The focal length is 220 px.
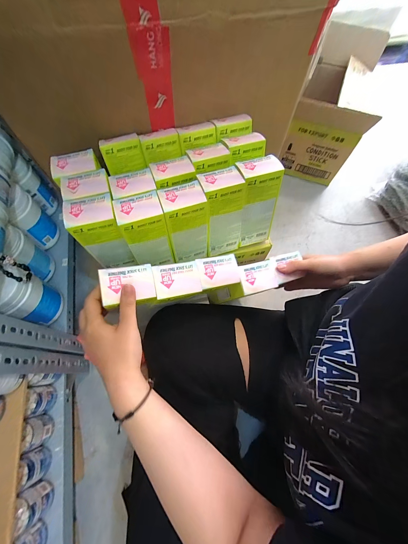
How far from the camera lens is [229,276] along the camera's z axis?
1.190 ft

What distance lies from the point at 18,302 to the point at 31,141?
310 millimetres

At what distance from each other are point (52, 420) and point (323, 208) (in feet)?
3.167

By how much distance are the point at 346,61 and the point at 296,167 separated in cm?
44.1

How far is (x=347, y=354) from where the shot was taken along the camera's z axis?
0.224 meters

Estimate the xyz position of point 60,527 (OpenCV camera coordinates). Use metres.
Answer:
(-0.248, 0.442, 0.386)

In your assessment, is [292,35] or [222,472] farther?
[292,35]

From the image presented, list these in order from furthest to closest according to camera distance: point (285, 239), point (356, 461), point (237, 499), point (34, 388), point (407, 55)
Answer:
1. point (407, 55)
2. point (285, 239)
3. point (34, 388)
4. point (237, 499)
5. point (356, 461)

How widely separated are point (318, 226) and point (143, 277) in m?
0.671

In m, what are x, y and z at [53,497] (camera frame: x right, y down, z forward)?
(-0.264, 0.395, 0.391)

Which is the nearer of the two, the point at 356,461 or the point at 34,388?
the point at 356,461

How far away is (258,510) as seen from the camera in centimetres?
24.0

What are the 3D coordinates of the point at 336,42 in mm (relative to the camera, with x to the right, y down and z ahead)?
(453, -783, 761)

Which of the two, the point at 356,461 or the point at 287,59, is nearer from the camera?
the point at 356,461

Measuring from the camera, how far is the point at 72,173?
0.365 metres

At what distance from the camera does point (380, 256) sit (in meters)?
0.362

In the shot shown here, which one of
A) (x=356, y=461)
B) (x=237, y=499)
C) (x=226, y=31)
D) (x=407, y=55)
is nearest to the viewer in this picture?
(x=356, y=461)

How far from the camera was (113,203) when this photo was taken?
346 mm

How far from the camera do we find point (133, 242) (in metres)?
0.377

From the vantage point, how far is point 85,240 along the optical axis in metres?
0.361

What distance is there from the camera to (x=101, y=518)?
493 mm

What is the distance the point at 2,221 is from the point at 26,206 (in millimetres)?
125

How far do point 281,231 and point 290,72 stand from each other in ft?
1.368
